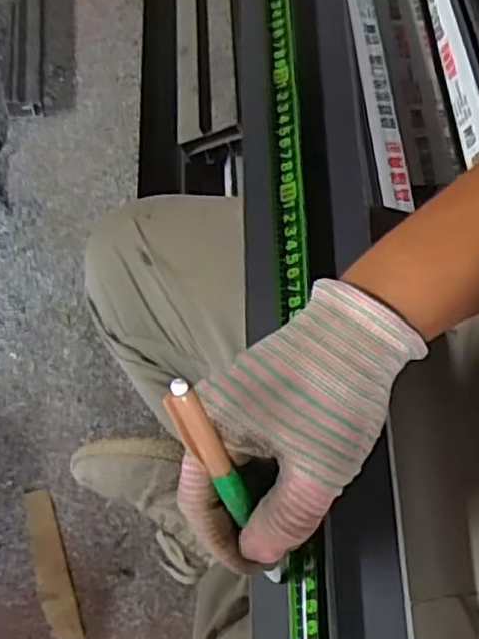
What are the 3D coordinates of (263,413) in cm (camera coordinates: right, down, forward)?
(1.0, 4.1, 29.7)

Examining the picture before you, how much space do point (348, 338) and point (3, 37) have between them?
94.2 cm

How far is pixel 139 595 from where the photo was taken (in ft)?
2.118

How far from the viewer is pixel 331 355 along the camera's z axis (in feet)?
0.992

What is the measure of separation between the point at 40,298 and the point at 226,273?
40.8 centimetres

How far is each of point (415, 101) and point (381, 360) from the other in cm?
58.5

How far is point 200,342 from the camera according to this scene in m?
0.485

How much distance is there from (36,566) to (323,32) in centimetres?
64.4

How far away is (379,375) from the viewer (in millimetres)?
306

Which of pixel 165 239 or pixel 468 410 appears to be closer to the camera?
pixel 468 410

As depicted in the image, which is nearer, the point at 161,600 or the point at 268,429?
the point at 268,429

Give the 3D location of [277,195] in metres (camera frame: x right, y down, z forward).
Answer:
(0.024, -0.079, 0.443)

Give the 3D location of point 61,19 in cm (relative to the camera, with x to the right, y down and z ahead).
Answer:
(-27.7, -46.7, 108.9)

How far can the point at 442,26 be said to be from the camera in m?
0.871

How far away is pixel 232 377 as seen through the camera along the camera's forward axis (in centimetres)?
30.6

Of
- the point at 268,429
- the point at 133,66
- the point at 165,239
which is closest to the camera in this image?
the point at 268,429

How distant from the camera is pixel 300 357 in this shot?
30.6cm

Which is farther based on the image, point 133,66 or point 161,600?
point 133,66

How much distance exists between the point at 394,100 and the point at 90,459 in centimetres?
51.6

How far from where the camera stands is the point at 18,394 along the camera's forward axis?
2.499 ft

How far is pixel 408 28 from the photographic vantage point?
2.897ft

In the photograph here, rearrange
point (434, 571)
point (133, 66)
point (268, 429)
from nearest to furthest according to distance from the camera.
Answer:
point (268, 429) → point (434, 571) → point (133, 66)

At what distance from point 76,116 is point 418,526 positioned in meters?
0.804
